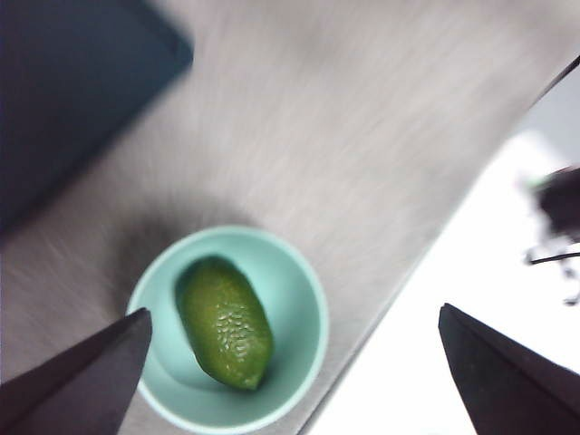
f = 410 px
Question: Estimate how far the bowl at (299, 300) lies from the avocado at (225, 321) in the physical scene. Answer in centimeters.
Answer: approx 5.2 centimeters

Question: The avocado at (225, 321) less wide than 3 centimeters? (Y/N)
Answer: N

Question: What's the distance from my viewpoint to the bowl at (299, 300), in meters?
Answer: Roughly 0.277 meters.

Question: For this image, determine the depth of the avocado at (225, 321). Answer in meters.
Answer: The avocado at (225, 321) sits about 0.255 meters away.

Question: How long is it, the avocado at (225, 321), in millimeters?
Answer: It comes to about 89 millimeters.

